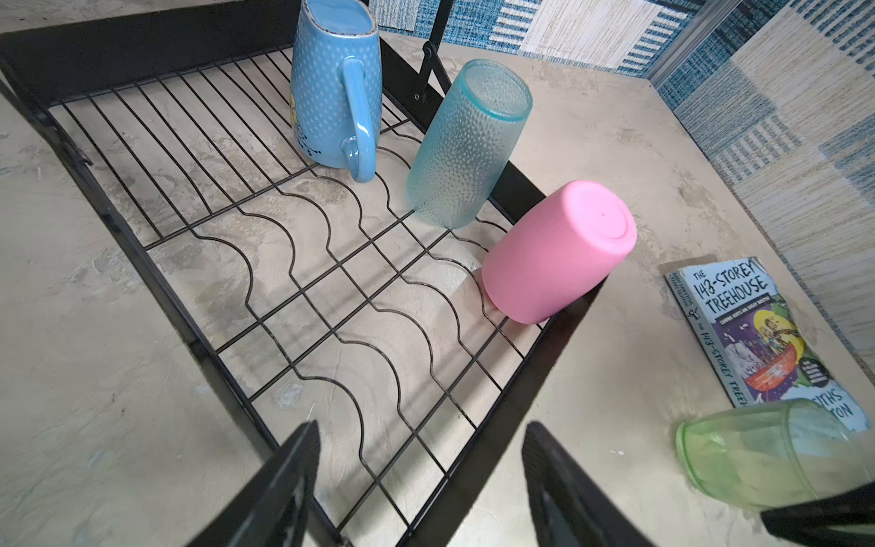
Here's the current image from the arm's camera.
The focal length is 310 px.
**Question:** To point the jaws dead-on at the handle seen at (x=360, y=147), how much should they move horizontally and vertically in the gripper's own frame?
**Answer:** left 1.9 inches; up 2.3 inches

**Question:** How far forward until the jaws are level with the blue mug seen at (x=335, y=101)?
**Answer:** approx. 8.1 inches

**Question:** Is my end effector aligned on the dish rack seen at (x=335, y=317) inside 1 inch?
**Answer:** no

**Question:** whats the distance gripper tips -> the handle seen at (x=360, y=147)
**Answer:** approx. 8.1 inches

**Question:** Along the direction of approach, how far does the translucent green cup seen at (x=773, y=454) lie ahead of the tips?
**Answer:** approx. 3.1 inches

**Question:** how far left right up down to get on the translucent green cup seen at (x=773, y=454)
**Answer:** right 10.0 inches; down 5.0 inches

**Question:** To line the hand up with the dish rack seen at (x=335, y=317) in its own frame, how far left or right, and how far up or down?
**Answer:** left 2.7 inches; down 2.1 inches

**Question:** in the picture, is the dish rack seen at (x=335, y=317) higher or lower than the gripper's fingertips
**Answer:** higher

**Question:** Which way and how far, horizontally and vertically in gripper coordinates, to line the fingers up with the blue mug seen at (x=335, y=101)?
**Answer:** left 2.7 inches; up 3.4 inches

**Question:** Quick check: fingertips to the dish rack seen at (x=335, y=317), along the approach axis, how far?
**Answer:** approx. 5.2 inches

